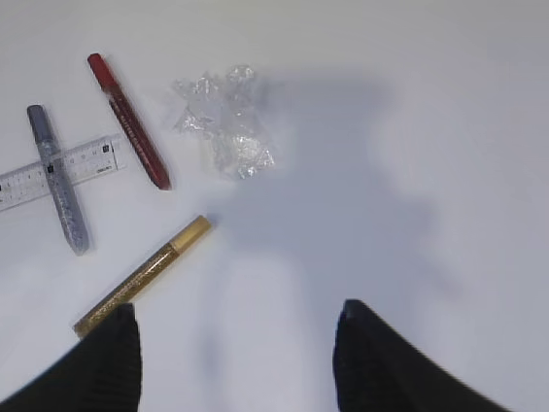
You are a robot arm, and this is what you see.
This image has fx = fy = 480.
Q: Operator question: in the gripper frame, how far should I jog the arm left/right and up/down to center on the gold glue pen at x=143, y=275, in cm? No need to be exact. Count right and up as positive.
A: -7, -12
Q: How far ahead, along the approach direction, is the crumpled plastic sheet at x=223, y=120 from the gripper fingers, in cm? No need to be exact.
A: 28
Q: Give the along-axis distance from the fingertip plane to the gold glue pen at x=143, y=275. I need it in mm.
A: 210
